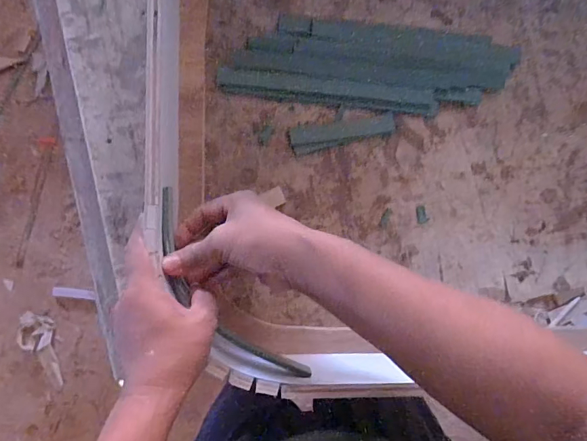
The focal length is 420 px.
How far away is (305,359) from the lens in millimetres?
420

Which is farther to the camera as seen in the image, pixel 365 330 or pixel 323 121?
pixel 323 121

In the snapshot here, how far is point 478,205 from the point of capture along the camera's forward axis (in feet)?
1.63

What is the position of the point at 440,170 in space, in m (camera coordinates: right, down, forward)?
(0.173, -0.058, 0.495)

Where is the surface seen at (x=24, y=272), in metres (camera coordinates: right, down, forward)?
(-0.785, 0.151, 1.228)

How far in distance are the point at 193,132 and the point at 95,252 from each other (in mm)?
180

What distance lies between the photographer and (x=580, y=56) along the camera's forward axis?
501 millimetres

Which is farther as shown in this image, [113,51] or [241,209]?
[113,51]

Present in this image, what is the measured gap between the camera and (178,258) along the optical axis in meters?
0.39

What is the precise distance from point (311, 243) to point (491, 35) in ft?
1.15

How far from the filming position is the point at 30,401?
125.3 cm

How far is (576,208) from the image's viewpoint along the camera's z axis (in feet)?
1.64

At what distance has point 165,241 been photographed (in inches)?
15.53

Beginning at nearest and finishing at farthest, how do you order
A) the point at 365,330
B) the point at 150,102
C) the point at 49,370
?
the point at 365,330
the point at 150,102
the point at 49,370

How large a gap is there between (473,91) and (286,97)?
0.711 ft

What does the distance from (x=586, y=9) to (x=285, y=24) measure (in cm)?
35.4

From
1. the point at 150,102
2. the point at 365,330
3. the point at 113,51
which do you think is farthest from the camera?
the point at 113,51

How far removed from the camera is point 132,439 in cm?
30.5

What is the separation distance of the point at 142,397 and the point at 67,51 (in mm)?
382

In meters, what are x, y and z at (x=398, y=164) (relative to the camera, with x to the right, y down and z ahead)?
(0.123, -0.065, 0.493)

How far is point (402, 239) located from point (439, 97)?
0.556 feet

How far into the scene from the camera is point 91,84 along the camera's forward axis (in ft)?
1.54

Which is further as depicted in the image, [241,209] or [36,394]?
[36,394]
